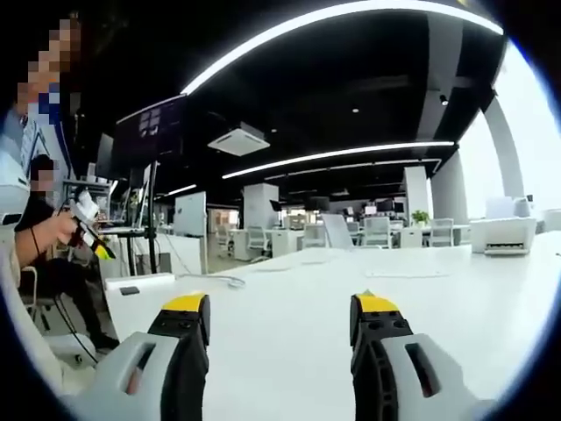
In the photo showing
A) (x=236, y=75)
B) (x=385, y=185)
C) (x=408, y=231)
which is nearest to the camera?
(x=236, y=75)

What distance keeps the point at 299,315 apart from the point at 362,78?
8.934 ft

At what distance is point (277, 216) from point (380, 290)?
4712mm

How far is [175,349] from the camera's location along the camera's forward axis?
50mm

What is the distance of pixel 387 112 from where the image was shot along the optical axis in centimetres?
246.7

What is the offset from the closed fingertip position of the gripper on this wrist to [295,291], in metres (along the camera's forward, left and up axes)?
(0.306, -0.029, -0.141)

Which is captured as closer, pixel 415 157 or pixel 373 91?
pixel 373 91

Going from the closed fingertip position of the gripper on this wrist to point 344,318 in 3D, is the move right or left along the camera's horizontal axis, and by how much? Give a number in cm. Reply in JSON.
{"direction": "right", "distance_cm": 10.3}

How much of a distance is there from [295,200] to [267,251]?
1.888 m

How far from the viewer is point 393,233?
2836 millimetres

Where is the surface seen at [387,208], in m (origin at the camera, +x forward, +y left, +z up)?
(5.036, -3.318, 0.159)

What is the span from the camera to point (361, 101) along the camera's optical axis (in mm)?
2315

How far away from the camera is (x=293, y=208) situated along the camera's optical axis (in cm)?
530.9

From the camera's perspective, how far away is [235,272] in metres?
0.616

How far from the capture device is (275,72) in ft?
6.121

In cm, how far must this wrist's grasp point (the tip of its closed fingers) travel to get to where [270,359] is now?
13.6

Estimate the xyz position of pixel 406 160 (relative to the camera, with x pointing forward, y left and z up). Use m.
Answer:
(4.211, -3.607, 1.522)

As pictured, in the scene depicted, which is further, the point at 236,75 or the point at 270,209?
the point at 270,209

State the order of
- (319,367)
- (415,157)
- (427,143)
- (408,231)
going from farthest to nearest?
(415,157) → (427,143) → (408,231) → (319,367)

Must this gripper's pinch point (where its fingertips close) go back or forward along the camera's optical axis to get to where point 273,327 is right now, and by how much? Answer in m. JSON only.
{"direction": "forward", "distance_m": 0.131}

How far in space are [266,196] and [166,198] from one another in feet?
9.631

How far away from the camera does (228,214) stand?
5.157 meters

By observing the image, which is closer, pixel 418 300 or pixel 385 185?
pixel 418 300

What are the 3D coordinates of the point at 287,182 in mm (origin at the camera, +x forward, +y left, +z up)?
(5268, -236, 879)

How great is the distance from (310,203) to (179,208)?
117.67 inches

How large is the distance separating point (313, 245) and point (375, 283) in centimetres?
329.4

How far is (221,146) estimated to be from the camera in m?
3.429
